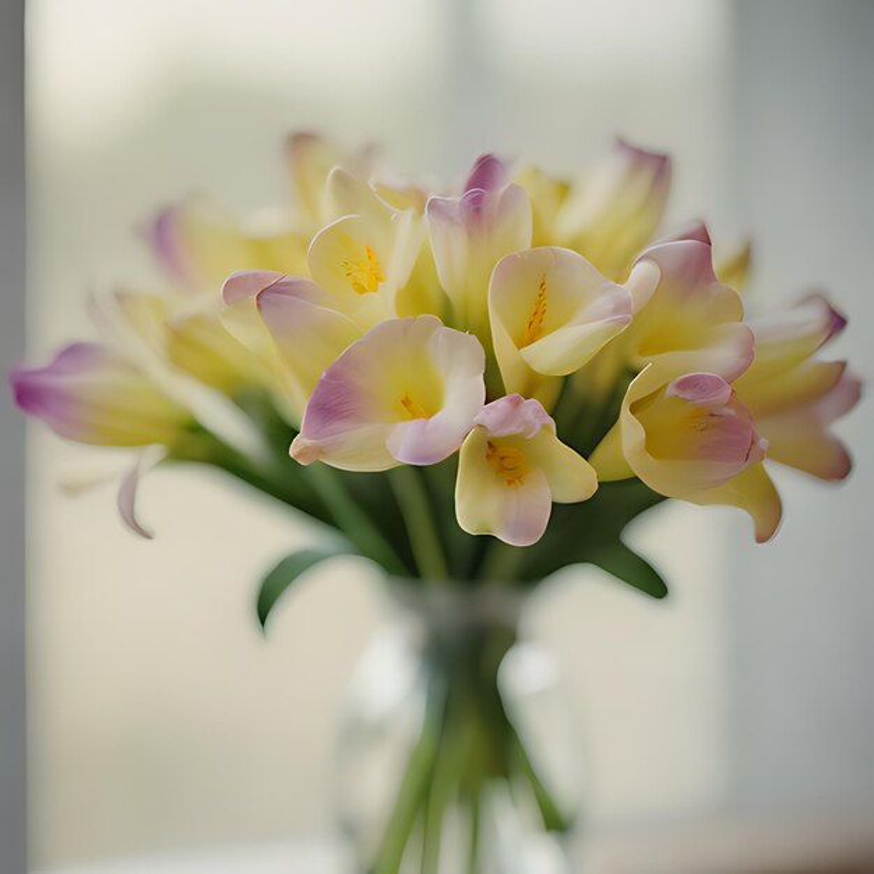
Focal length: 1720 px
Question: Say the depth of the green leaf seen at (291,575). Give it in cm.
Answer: 60.5 centimetres

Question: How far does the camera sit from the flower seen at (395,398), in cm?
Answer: 53.3 centimetres

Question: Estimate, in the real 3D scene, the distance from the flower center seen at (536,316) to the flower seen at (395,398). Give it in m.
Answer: 0.052 metres

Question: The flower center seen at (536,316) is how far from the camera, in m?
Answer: 0.542 metres

